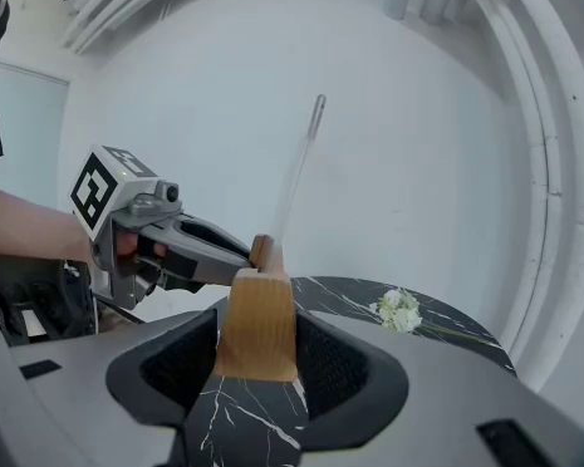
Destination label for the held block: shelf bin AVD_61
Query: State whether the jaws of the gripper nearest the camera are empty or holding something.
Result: They are holding a wooden block.
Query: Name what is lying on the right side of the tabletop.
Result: White flowers with a green stem
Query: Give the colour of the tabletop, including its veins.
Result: Black with white veins
Query: Is the wider wooden block at (260, 324) or is the point at (214, 87) the farther one from the camera?
Result: point at (214, 87)
Query: How much distance separates the camera from the point at (155, 329), in millimetres? Just the number.
Result: 60
Query: Quick one: depth of the point at (412, 271), in millimetres? Just the number.
Result: 740
Query: Length of the straight line joining the wider wooden block at (260, 324) and the point at (221, 177), in millimetres? Just the number.
Result: 868
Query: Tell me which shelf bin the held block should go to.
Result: The held block should go to shelf bin AVD_61.
